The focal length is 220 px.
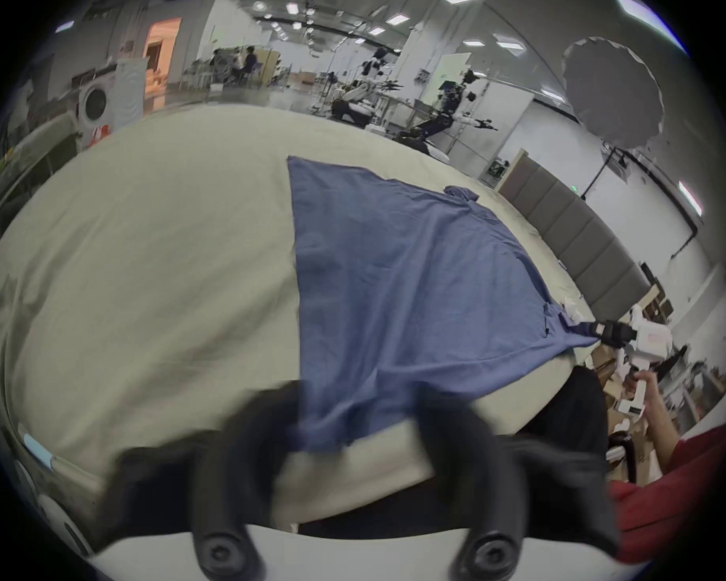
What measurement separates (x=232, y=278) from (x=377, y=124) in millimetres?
4492

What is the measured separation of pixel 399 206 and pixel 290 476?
0.403 metres

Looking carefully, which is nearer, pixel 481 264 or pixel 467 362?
pixel 467 362

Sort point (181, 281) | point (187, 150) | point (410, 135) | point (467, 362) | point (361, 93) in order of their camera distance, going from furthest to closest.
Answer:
1. point (361, 93)
2. point (410, 135)
3. point (187, 150)
4. point (467, 362)
5. point (181, 281)

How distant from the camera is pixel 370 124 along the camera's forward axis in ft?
9.221

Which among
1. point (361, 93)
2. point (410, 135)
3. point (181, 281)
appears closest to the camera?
point (181, 281)

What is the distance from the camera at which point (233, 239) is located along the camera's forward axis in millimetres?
202

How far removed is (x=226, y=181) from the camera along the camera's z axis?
10.26 inches

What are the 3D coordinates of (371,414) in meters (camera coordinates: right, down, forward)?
(0.007, 0.093, 0.152)

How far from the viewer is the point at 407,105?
2.824m

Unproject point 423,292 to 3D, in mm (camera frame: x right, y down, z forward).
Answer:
(69, 2, 252)

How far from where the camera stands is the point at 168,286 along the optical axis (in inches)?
5.62

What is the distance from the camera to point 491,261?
403 millimetres

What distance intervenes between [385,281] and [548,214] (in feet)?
4.325

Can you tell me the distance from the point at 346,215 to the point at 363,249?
0.070m

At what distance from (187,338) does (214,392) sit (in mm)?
45

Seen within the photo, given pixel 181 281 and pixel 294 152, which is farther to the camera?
pixel 294 152

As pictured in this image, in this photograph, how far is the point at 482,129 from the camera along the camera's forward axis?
2.371 metres

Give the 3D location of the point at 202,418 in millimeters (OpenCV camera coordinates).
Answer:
(-100, 81, 102)

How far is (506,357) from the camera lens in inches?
9.38

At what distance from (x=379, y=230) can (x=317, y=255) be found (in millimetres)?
116

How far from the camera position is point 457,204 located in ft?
1.721

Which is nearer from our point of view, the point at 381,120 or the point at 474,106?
the point at 474,106
